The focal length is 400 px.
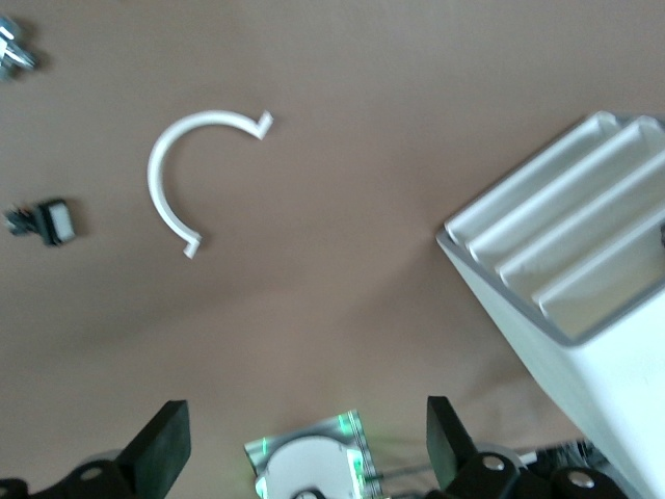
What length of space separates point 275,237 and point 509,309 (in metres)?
0.29

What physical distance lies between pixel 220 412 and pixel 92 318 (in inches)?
9.10

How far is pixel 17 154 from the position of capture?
0.44m

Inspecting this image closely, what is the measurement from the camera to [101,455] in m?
0.61

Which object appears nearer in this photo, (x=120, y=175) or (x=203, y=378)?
(x=120, y=175)

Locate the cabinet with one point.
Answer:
(593, 311)

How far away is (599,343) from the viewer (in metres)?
0.30

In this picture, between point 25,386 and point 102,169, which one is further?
point 25,386

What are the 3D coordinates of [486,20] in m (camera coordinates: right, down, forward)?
(0.179, -0.277, 0.473)

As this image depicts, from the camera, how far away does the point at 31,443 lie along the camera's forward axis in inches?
22.81

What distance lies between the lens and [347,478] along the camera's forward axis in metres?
0.65

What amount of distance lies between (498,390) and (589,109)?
1.523 feet

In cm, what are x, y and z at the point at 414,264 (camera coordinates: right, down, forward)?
(11.2, 1.5, 57.8)

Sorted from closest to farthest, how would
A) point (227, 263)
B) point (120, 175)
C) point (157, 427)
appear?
point (157, 427) → point (120, 175) → point (227, 263)

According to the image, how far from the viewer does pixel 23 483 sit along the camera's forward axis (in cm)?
10.0

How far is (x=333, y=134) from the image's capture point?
0.49 metres

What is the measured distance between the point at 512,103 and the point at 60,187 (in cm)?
56.2

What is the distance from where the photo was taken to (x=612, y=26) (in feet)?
1.64
